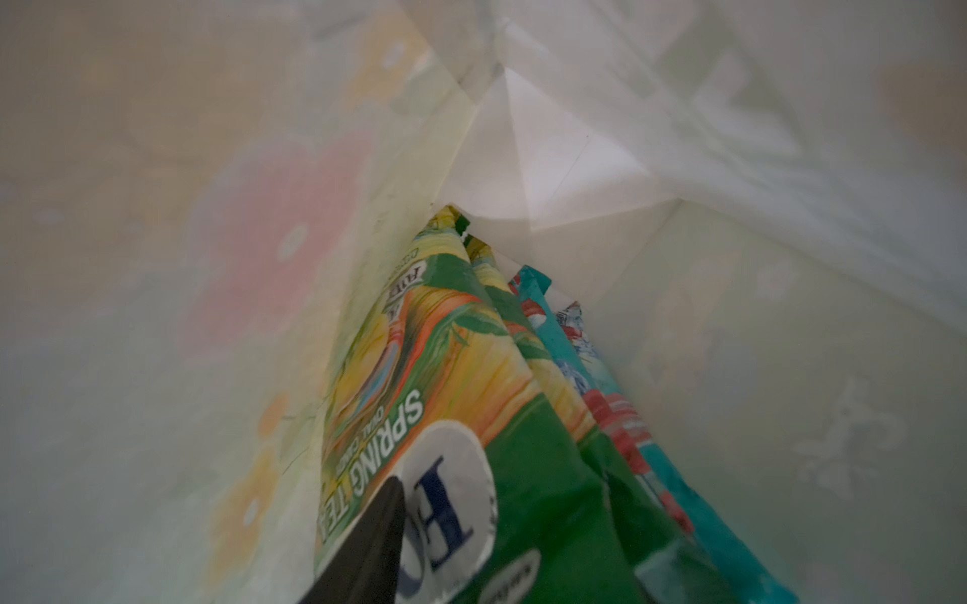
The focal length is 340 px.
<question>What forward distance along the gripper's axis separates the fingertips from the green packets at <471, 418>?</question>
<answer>Approx. 0.3 in</answer>
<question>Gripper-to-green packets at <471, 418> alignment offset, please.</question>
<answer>Left 0.0 in, up 0.7 in</answer>
